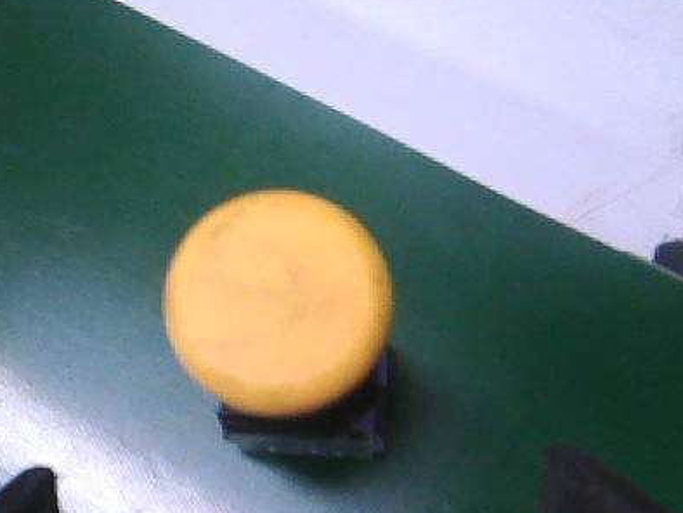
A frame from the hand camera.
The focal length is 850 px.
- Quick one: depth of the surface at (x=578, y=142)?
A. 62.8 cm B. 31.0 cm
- B. 31.0 cm
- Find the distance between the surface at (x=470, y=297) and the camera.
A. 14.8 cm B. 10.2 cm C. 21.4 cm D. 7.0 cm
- C. 21.4 cm
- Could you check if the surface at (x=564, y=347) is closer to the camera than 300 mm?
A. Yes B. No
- A. Yes
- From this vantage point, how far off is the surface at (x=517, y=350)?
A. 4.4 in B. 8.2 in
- B. 8.2 in
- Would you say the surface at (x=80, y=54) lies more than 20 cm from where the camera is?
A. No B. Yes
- B. Yes
